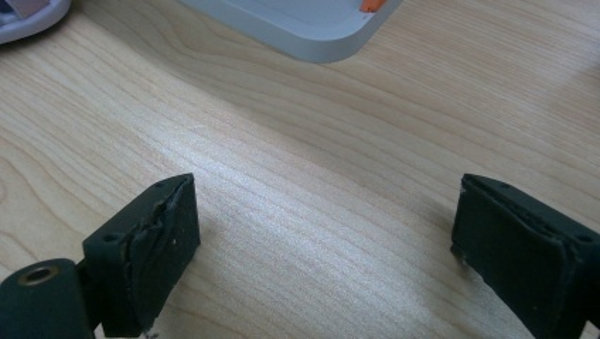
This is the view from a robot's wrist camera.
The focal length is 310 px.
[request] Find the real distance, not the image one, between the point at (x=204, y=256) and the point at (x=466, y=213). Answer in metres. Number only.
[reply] 0.08
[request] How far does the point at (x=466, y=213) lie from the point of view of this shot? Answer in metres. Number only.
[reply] 0.08
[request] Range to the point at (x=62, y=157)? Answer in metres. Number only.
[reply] 0.11
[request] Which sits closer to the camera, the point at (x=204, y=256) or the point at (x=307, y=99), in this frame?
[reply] point at (x=204, y=256)
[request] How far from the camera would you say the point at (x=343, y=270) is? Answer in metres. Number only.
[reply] 0.10
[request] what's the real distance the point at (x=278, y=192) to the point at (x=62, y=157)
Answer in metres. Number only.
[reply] 0.08
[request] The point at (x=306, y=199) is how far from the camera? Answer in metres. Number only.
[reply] 0.11
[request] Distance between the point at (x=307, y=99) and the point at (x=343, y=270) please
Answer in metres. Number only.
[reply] 0.07
